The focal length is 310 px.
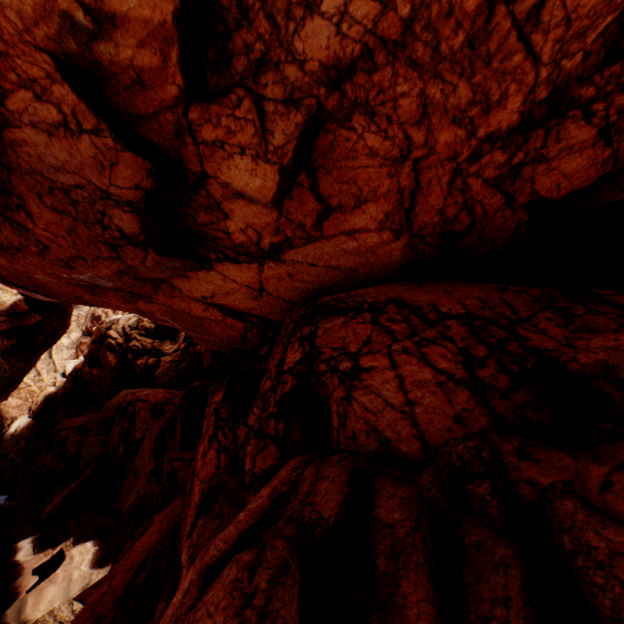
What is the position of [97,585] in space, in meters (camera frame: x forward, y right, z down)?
(13.57, -9.35, 11.90)

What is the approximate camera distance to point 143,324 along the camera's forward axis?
130ft

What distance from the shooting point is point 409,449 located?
14.6 ft

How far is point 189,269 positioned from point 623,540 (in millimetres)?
9540

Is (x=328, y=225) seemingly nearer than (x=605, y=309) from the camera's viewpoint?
No

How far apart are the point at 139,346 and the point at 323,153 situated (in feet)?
129

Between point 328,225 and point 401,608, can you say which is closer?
point 401,608

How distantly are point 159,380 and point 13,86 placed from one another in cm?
3257

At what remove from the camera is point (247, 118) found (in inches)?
214

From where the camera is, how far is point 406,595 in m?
2.61

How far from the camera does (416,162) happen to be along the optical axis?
572cm

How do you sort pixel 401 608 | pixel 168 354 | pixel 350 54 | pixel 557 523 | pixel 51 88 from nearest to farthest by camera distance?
pixel 401 608
pixel 557 523
pixel 350 54
pixel 51 88
pixel 168 354

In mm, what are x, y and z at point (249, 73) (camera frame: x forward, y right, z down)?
(5066, -1021, -3871)

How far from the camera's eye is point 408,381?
4.83 m

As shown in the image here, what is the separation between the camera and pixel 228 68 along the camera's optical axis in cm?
508

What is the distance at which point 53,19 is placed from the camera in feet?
14.3

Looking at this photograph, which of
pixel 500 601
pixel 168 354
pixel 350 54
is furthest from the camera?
pixel 168 354

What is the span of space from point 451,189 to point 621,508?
209 inches

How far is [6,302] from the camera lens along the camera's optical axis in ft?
75.2

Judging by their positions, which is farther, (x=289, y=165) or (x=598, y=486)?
(x=289, y=165)

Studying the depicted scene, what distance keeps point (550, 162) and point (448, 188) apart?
5.69 feet

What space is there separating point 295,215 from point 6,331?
27.2 meters

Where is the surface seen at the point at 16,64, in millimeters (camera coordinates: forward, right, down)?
(4871, -4620, -3859)
